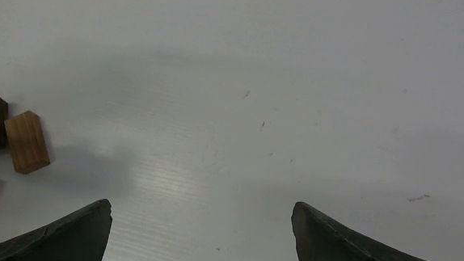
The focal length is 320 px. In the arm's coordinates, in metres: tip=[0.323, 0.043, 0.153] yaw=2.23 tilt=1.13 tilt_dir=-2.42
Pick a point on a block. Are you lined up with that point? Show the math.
Block: at (30, 155)
Going straight down, the gripper lands at: (228, 228)
Offset right in the picture ≈ -0.194 m
Offset up in the picture ≈ 0.071 m
Picture right, in the arm's axes = (cos(yaw), sin(yaw)) = (cos(2.23), sin(2.23)) = (-0.612, 0.790)
Picture up, in the arm's axes = (-sin(yaw), cos(yaw)) = (-0.790, -0.612)
Move = offset right * picture right + offset up * picture up = -0.194 * (-0.612, 0.790) + 0.071 * (-0.790, -0.612) = (0.063, -0.197) m
Goal = tip + move = (0.323, 0.043) + (0.063, -0.197) = (0.386, -0.154) m
Length of the move = sqrt(0.063^2 + (-0.197)^2) = 0.207 m
Lined up (within 0.02 m)? 0.207 >= 0.02, so no
